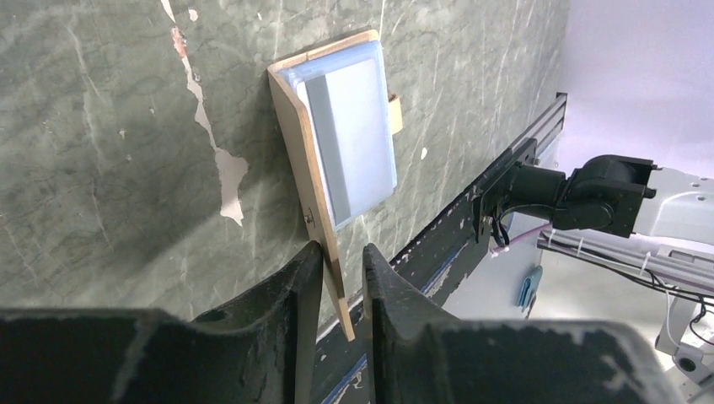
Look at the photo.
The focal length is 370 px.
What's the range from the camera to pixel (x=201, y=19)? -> 0.141 m.
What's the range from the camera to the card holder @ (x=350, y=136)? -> 0.203 m.
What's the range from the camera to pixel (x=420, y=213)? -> 0.324 m.
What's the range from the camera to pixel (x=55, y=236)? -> 0.121 m.
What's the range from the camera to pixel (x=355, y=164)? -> 0.212 m.
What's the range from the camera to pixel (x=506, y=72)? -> 0.401 m.
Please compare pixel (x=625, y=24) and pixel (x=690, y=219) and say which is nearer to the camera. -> Pixel (x=690, y=219).
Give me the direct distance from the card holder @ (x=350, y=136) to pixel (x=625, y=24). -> 0.587 m.
